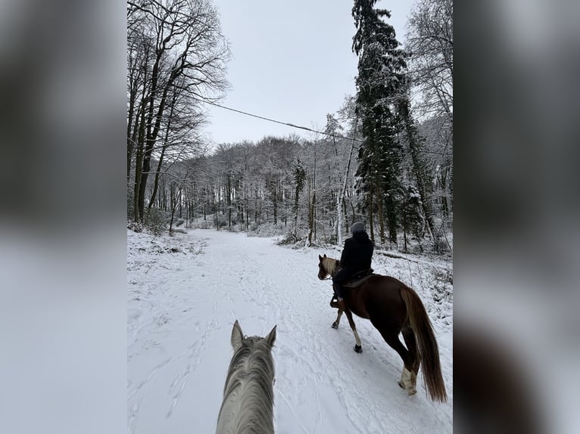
Query: Seen from the camera, which is farther off, the rider on horse at (353, 258) or the chestnut horse at (394, 321)?
[1] the chestnut horse [2] the rider on horse
Result: [2]
Query: Test: the rider on horse at (353, 258) width greater than 0.17 meters?
[1] No [2] Yes
Result: [2]
Query: Checking: how far is the saddle pad from my camera right now?
[1] 3.13 meters [2] 1.82 meters
Result: [1]
